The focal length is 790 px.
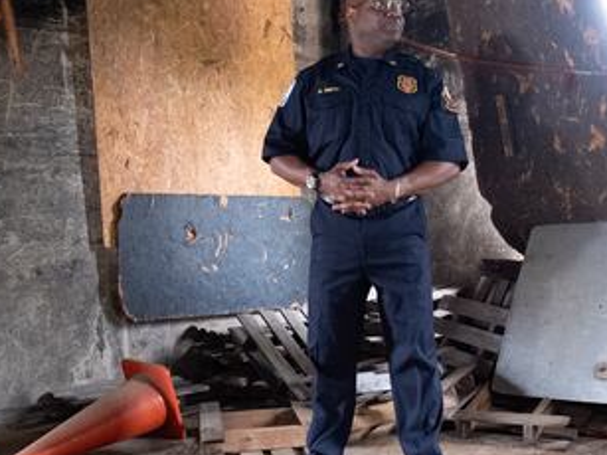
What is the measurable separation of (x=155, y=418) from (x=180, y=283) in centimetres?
146

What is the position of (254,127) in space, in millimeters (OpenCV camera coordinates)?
(-340, -709, 5800)

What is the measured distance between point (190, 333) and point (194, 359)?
0.30 meters

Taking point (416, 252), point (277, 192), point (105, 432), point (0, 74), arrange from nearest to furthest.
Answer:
point (416, 252) → point (105, 432) → point (0, 74) → point (277, 192)

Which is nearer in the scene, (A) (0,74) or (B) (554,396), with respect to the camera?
(B) (554,396)

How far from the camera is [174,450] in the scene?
4083 mm

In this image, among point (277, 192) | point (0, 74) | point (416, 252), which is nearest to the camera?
point (416, 252)

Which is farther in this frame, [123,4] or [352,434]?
[123,4]

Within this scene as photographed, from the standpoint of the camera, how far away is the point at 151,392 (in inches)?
164

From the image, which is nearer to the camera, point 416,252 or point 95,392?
point 416,252

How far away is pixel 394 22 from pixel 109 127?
2690mm

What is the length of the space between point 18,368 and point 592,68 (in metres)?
3.84

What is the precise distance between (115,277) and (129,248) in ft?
0.73

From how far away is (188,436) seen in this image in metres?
4.34

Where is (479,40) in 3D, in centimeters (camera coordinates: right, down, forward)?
(113, -119, 502)

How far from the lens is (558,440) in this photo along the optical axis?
3710 mm

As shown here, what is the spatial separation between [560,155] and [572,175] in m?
0.14

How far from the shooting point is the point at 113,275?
534cm

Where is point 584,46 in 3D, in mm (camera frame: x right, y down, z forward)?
(1616, -1046, 4448)

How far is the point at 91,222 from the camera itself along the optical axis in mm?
5251

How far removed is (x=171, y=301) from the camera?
5.45m

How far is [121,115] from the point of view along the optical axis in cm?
532

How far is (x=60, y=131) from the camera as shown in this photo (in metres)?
5.17
